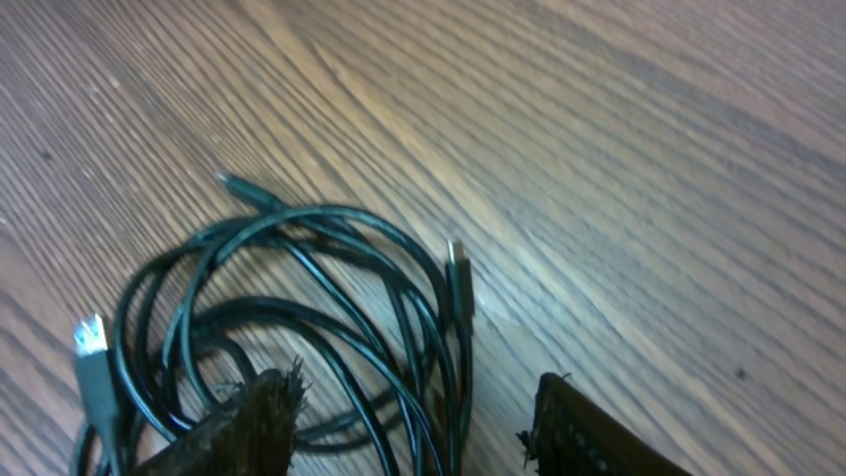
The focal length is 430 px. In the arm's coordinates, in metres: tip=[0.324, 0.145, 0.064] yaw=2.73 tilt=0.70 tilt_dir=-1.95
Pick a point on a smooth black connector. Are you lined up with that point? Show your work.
Smooth black connector: at (101, 390)
Going straight down, the gripper lands at: (424, 376)
Error right in the image: about -0.123 m
Error up in the image: about -0.007 m
Image right, in the arm's axes = (cos(yaw), sin(yaw)) = (cos(2.73), sin(2.73)) = (-0.916, 0.400)
Image up, in the arm's axes = (-sin(yaw), cos(yaw)) = (-0.400, -0.916)
Move = error right * image right + error up * image up = -0.123 * (-0.916, 0.400) + (-0.007) * (-0.400, -0.916) = (0.115, -0.043) m
Target = tip + move = (0.324, 0.145) + (0.115, -0.043) = (0.439, 0.102) m
Length of the move = sqrt(0.115^2 + (-0.043)^2) = 0.123 m
Lined up (within 0.02 m)? 0.123 >= 0.02, so no
